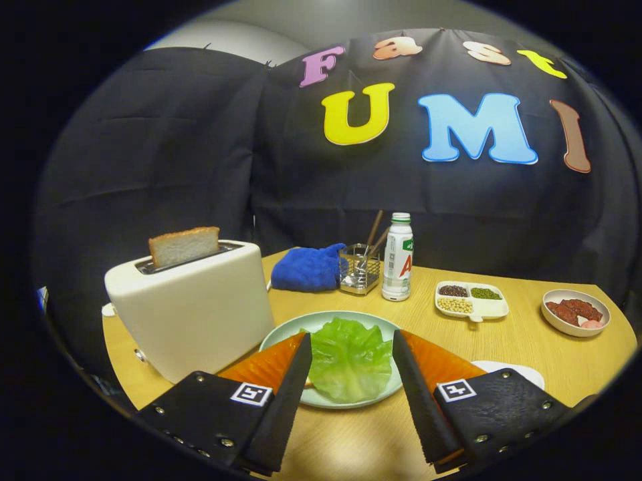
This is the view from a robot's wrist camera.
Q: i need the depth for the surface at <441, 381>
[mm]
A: Maybe 66mm.
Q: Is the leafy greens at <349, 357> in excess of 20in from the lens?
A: no
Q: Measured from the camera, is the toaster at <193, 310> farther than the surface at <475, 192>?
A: no
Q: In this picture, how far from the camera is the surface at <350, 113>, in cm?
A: Maybe 69.5cm.
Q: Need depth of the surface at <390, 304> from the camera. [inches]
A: 16.4in from the camera.
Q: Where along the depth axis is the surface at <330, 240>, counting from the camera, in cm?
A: 83.2cm.
